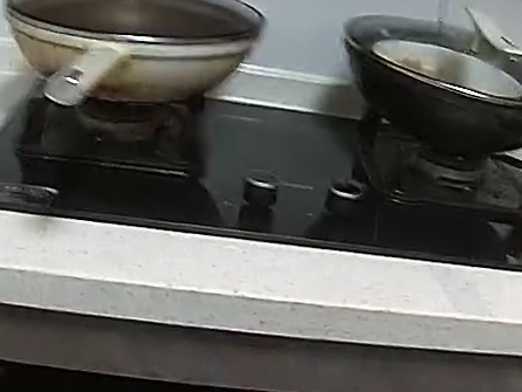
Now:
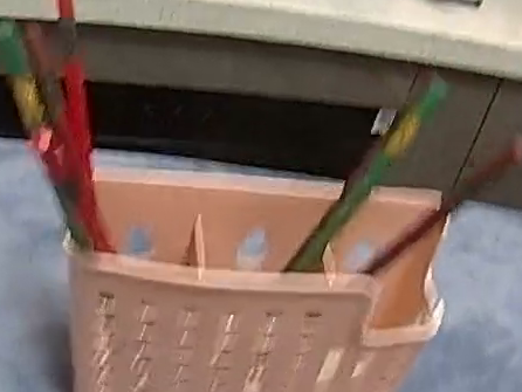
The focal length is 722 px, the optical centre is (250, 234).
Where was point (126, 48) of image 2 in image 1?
[218, 351]
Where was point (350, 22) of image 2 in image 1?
[473, 322]
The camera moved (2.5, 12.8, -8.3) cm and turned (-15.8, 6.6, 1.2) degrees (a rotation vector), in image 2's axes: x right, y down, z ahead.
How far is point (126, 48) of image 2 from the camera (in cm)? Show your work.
Same point in image 1: (218, 351)
Lens distortion: too large to triangulate
Depth by eye ≈ 76.4 cm
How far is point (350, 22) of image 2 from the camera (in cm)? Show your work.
Same point in image 1: (473, 322)
Lens distortion: too large to triangulate
Depth by eye ≈ 77.0 cm
